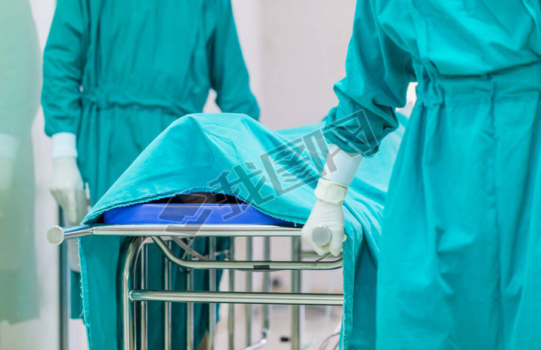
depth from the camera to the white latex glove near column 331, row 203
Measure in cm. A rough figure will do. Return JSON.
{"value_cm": 207}

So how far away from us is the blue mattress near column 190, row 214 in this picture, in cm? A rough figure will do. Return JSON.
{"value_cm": 221}

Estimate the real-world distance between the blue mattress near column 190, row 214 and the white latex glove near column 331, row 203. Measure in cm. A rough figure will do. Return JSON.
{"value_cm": 35}

